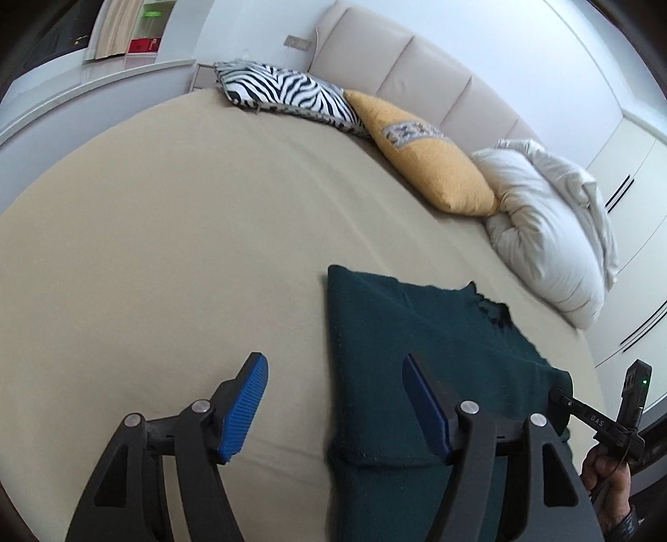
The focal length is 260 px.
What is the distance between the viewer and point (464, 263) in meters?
0.367

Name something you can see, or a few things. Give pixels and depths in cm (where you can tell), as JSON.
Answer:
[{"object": "zebra-striped cushion", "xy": [284, 92], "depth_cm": 37.9}, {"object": "mustard-yellow cushion", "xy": [434, 163], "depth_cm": 41.4}, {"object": "white rumpled duvet pillow", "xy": [555, 234]}, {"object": "padded cream headboard", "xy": [409, 75], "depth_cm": 105.2}]

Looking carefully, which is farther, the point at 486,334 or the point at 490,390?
the point at 486,334

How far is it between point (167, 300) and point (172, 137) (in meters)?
0.240

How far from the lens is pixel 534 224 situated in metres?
0.425

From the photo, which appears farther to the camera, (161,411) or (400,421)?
(400,421)

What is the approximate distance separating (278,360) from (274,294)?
4.8 centimetres

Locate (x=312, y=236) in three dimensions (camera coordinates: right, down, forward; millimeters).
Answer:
(-21, -46, 231)

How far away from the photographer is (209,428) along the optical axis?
0.064 m

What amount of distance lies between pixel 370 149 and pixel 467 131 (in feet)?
3.846

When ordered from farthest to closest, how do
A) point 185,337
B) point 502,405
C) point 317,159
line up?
1. point 317,159
2. point 502,405
3. point 185,337

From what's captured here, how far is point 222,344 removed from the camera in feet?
0.449

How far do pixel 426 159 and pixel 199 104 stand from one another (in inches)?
17.14

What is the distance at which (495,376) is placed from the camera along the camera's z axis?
0.734ft

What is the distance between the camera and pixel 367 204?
1.059 ft

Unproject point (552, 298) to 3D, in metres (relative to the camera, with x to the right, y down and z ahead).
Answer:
(0.568, 0.031, 0.485)

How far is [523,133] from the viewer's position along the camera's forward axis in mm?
1081

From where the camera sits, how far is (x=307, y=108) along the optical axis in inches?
16.57
